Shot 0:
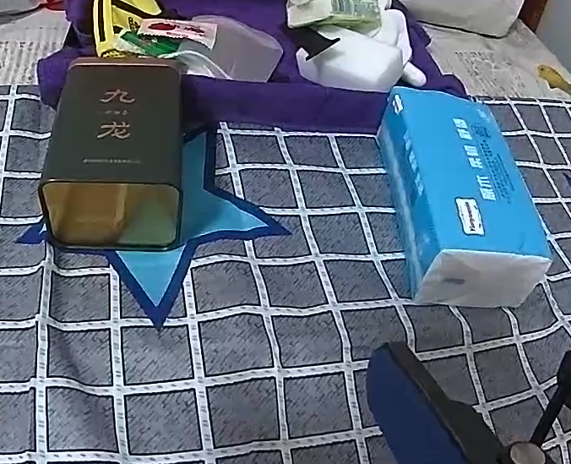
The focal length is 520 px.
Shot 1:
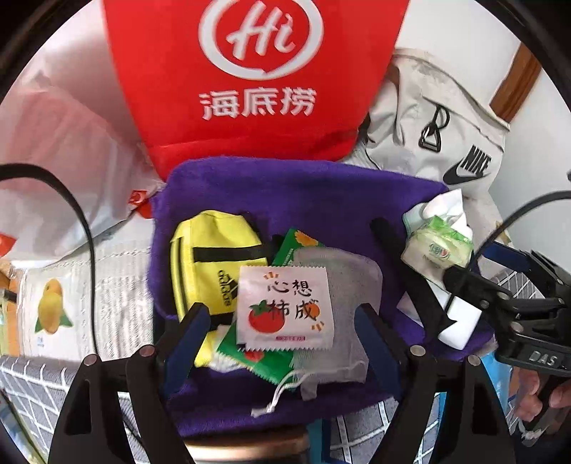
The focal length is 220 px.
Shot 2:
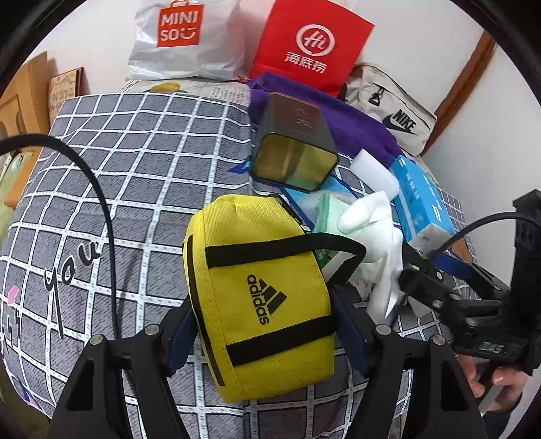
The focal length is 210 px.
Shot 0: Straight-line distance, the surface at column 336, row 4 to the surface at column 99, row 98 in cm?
22.6 centimeters
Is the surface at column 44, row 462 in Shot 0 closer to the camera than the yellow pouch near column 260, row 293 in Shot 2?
no
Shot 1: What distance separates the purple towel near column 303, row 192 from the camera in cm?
21.5 centimeters
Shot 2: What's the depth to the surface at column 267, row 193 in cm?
21.2 centimeters
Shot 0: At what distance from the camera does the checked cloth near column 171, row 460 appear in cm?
23.7 centimeters
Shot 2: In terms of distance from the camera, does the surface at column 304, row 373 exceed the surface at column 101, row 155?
no
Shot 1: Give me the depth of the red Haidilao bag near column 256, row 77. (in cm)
13.0 centimeters
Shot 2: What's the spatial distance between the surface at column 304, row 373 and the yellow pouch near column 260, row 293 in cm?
4.6 centimeters
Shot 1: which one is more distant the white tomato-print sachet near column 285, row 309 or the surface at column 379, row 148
the surface at column 379, row 148
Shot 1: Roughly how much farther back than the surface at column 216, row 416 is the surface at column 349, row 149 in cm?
12.9 centimeters
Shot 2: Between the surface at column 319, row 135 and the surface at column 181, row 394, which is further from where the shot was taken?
the surface at column 319, row 135
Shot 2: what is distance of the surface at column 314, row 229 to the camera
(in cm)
19.6 centimeters
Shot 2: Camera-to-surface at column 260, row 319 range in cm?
9.2 centimeters
